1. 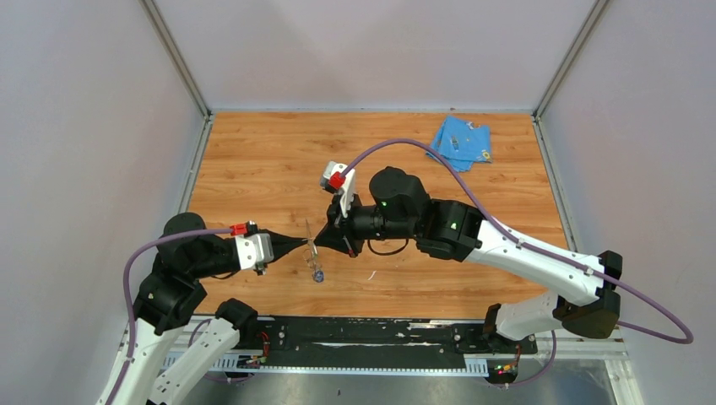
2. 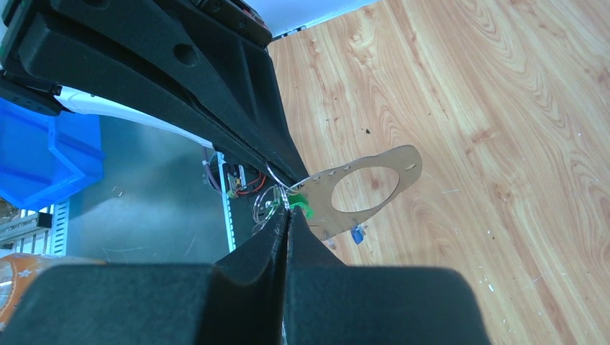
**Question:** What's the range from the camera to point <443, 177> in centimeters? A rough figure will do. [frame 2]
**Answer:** The camera is 45 centimetres from point <443, 177>.

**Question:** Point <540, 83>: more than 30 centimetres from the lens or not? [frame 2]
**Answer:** yep

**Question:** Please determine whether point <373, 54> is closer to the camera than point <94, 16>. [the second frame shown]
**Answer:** nope

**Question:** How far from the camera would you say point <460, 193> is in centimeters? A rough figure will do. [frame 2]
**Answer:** It's 43 centimetres away.

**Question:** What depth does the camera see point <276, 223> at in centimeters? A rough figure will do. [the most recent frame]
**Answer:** 12 centimetres or so.

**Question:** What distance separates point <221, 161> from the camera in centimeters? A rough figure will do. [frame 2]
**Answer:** 56 centimetres from the camera.

